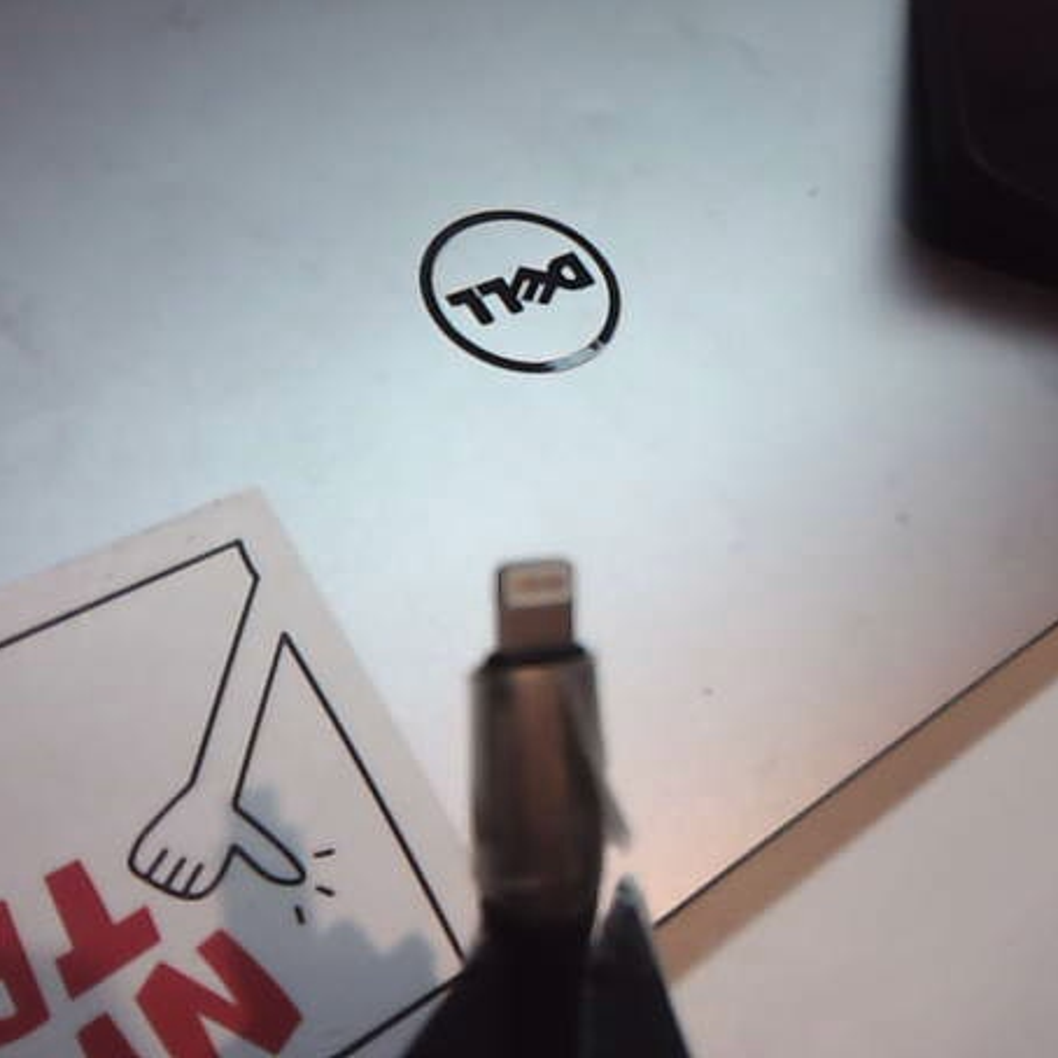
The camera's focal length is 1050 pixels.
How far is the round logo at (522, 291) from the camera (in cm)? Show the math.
Actual span ~ 4.0 cm
Opposite edges: (422, 291), (618, 291)
Span in pixels = 618 - 422 = 196 px
Distance = focal length * actual span / span in pixels = 1050 * 4.0 / 196 = 21.4 cm
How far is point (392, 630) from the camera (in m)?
0.174
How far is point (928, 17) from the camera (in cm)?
28.4
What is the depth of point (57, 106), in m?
0.204
